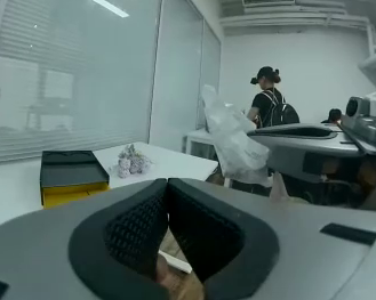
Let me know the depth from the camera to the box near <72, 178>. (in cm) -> 48
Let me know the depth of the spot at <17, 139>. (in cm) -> 51
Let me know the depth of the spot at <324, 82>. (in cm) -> 269
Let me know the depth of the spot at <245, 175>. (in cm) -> 17
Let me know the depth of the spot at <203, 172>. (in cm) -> 86
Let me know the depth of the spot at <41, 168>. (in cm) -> 44
